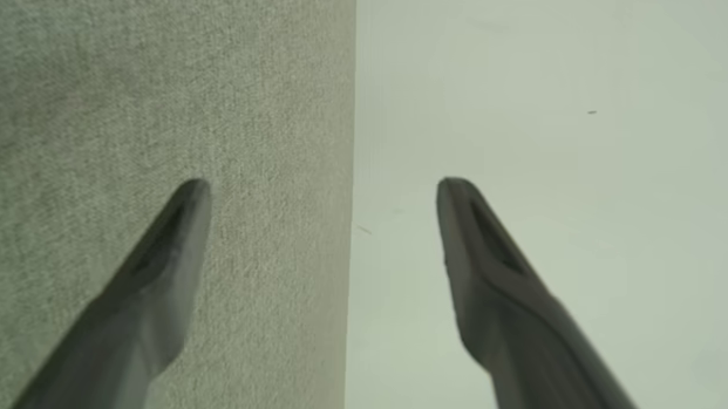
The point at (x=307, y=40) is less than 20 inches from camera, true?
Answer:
yes
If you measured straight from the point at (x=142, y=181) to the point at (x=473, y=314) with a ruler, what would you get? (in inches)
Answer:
roughly 3.6 inches
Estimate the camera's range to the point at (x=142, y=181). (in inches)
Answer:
roughly 5.5 inches
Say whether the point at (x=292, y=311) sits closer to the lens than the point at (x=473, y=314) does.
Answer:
no
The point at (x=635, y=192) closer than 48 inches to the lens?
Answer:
yes
